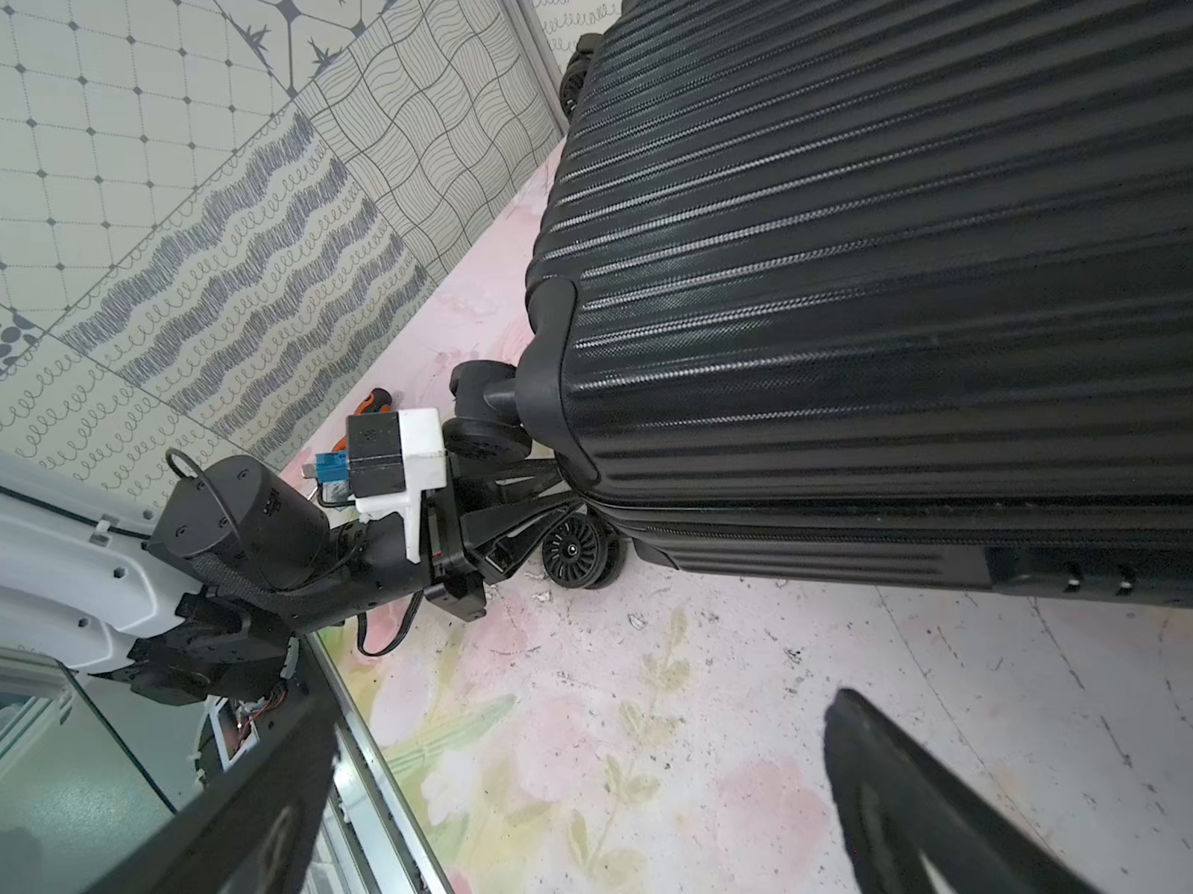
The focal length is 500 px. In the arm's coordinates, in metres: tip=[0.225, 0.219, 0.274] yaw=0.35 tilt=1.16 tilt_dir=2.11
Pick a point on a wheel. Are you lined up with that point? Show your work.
Wheel: pixel (572, 550)
Where the gripper would land if it went straight down: (754, 813)
Offset right in the picture ≈ -0.103 m
Offset up in the picture ≈ 0.160 m
Picture right, in the arm's axes = (cos(yaw), sin(yaw)) = (cos(0.35), sin(0.35)) = (0.939, 0.343)
Picture up, in the arm's axes = (-sin(yaw), cos(yaw)) = (-0.343, 0.939)
Move = offset right * picture right + offset up * picture up = -0.103 * (0.939, 0.343) + 0.160 * (-0.343, 0.939) = (-0.152, 0.115) m
Target = tip + move = (0.225, 0.219) + (-0.152, 0.115) = (0.073, 0.334) m
Length of the move = sqrt((-0.152)^2 + 0.115^2) = 0.191 m
Lined up (within 0.02 m)? 0.191 >= 0.02, so no
